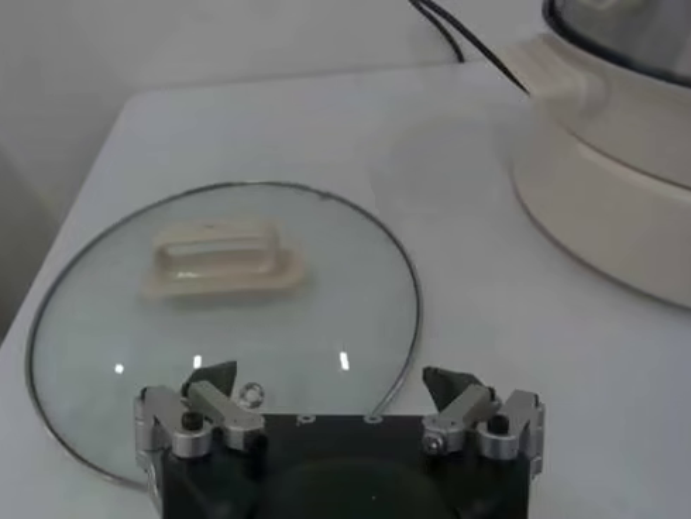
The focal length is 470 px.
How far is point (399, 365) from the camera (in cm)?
30.0
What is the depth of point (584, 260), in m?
0.346
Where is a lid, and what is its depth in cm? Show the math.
Location: (255, 274)
Opposite edges: (28, 379), (410, 263)
Span in the image = sqrt((410 - 28)^2 + (379 - 263)^2) = 399 px
Real span ≈ 28.3 cm
Distance = focal length * real span / span in the image = 470 * 28.3 / 399 = 33.3 cm
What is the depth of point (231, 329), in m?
0.327
